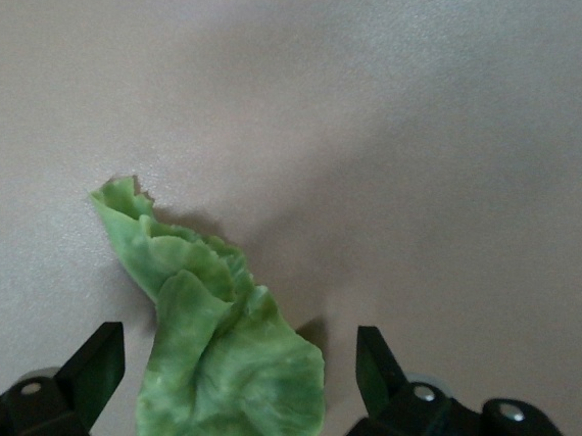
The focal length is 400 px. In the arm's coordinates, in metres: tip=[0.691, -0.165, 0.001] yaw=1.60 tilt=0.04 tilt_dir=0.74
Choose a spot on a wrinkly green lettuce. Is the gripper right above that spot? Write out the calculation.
Wrinkly green lettuce: pixel (229, 372)
Spot straight below the gripper: (240, 344)
Offset right in the picture ~ -0.003 m
Offset up in the picture ~ -0.004 m
Picture right, in the arm's axes = (cos(yaw), sin(yaw)) = (cos(1.60), sin(1.60)) = (-0.029, 1.000)
Picture up, in the arm's axes = (-sin(yaw), cos(yaw)) = (-1.000, -0.029)
Move = offset right * picture right + offset up * picture up = -0.003 * (-0.029, 1.000) + (-0.004) * (-1.000, -0.029) = (0.004, -0.003) m
Target = tip + move = (0.691, -0.165) + (0.004, -0.003) = (0.695, -0.168) m
Length of the move = sqrt(0.004**2 + (-0.003)**2) = 0.005 m
Lined up (within 0.02 m)? 0.005 < 0.02, so yes
